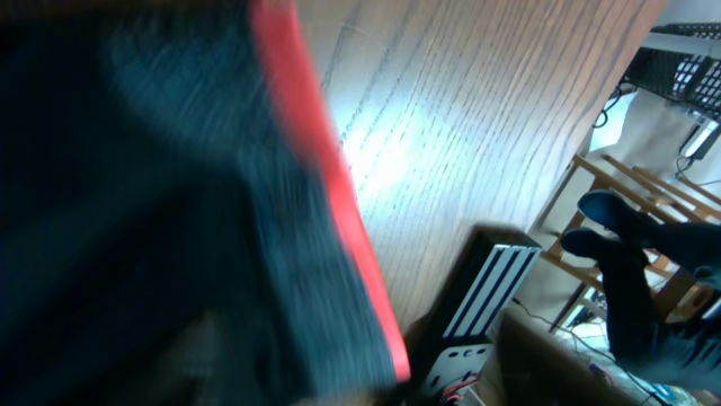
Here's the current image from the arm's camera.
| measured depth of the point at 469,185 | 26.6 centimeters |
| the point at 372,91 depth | 20.2 centimeters |
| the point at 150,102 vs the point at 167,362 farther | the point at 150,102 |
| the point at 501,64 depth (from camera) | 22.4 centimeters |
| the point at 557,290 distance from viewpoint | 196.7 centimeters |
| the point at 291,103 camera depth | 18.2 centimeters |
